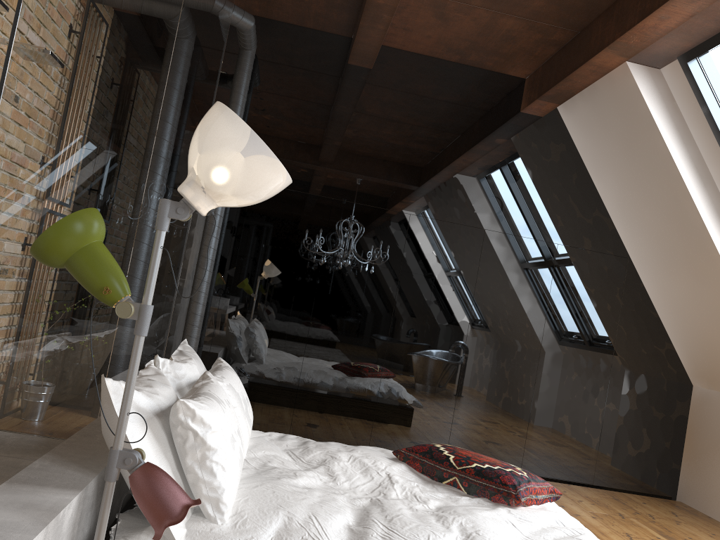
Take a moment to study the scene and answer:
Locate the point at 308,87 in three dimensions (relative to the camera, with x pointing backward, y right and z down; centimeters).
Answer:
(-516, -43, -151)

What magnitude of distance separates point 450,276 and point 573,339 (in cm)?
121

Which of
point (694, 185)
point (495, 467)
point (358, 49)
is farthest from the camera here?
point (358, 49)

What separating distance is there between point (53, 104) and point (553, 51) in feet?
13.6

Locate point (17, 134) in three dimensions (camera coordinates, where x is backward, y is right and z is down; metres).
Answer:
(-1.44, -0.79, -0.31)

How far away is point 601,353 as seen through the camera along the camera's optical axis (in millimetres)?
5415

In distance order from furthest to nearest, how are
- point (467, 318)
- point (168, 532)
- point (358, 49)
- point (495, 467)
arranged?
point (467, 318)
point (358, 49)
point (495, 467)
point (168, 532)

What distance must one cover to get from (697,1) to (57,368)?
3.51 metres

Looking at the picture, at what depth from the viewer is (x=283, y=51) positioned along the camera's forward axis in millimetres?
5149

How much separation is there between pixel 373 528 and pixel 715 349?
3935 millimetres

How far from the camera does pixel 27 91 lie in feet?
4.75

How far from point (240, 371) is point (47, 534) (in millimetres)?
3472

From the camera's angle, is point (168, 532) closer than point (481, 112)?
Yes

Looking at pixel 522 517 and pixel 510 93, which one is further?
pixel 510 93

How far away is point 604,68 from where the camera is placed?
428 cm

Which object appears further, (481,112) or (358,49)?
(481,112)

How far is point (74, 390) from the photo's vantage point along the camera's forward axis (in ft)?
7.41

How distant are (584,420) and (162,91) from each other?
14.4 feet

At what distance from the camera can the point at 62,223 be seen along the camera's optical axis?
140 cm

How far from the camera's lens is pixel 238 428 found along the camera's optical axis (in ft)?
7.85

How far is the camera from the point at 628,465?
5410 millimetres

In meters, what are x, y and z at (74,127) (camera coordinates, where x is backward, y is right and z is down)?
(-1.78, -0.81, -0.41)

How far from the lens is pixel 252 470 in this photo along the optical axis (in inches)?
104
